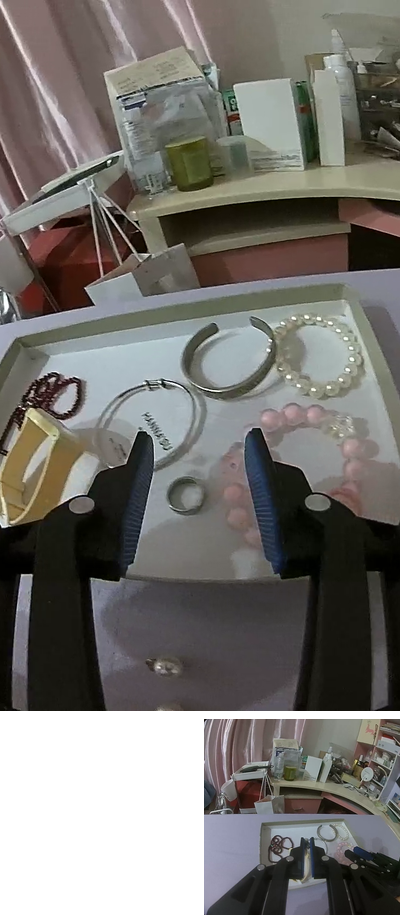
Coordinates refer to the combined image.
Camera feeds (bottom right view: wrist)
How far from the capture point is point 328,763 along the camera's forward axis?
607mm

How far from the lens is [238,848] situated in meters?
0.21

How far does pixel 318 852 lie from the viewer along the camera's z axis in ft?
0.29

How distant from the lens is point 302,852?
0.09 metres

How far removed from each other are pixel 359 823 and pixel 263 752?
0.91m

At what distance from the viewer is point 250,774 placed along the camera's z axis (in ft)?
1.41

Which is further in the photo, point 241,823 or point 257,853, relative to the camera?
point 241,823

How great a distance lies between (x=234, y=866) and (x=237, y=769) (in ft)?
2.83

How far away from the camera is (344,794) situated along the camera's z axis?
0.64 metres

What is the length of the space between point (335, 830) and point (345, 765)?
0.89 m

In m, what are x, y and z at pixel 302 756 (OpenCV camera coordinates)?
(-0.005, -0.433, 0.577)

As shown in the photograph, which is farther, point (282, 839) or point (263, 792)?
point (263, 792)

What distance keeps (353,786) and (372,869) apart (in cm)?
89.7

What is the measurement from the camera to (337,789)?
672mm

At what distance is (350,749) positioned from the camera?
2.650 ft

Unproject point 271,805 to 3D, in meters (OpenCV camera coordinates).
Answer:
(-0.176, -0.067, 0.522)

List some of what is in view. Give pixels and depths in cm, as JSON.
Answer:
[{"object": "tray", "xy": [265, 830], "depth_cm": 26.1}]

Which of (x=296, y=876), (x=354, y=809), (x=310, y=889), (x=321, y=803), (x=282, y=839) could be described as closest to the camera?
(x=296, y=876)
